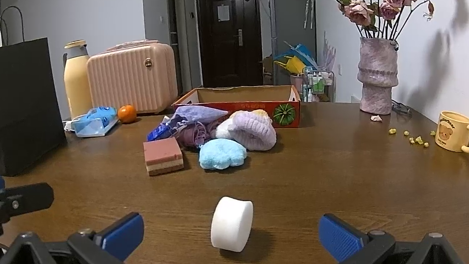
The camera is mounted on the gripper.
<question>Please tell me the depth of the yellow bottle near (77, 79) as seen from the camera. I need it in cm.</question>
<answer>87.8</answer>
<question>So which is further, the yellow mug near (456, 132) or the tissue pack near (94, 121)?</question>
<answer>tissue pack</answer>
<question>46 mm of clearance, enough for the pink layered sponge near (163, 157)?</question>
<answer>No</answer>
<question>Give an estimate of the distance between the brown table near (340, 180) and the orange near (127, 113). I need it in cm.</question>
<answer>67.2</answer>
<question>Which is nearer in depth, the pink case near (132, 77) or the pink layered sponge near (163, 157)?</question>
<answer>pink layered sponge</answer>
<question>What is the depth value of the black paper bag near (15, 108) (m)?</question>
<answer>0.518</answer>
